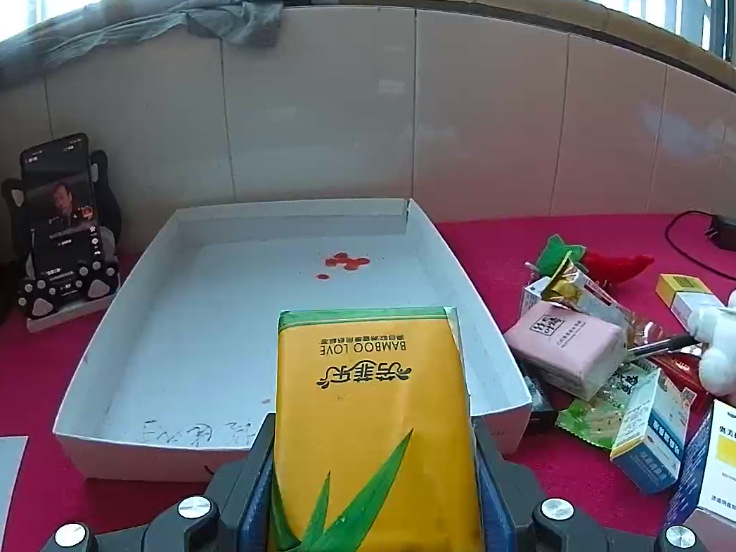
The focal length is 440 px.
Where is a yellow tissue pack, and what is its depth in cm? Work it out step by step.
Position in the image: (370, 427)
Edges: (274, 440), (471, 434)
Span in the image = sqrt((471 - 274)**2 + (440 - 434)**2) = 197 px
Actual span ~ 4.6 cm
Depth = focal length * actual span / span in the image = 440 * 4.6 / 197 = 10.3 cm
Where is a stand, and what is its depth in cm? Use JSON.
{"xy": [102, 280], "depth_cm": 32.6}
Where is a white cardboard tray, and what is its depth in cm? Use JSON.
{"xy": [167, 315], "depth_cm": 32.6}
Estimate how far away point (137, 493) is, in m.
0.196
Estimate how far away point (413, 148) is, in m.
0.447
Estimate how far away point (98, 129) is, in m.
0.347
